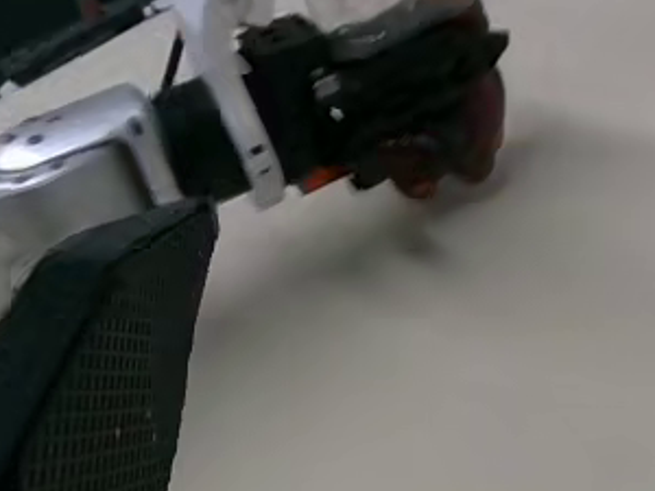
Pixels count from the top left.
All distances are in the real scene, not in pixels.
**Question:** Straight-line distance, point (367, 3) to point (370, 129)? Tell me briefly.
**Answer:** Looks like 1.9 inches.

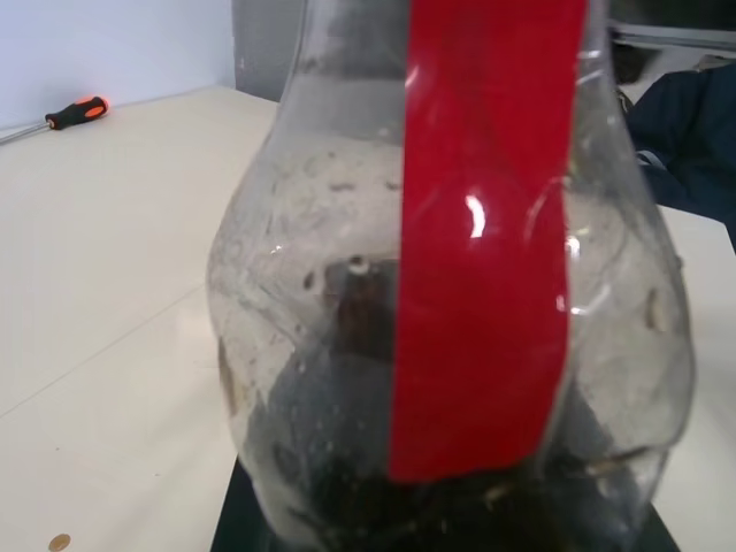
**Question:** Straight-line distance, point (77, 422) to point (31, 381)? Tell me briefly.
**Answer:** Looks like 1.9 inches.

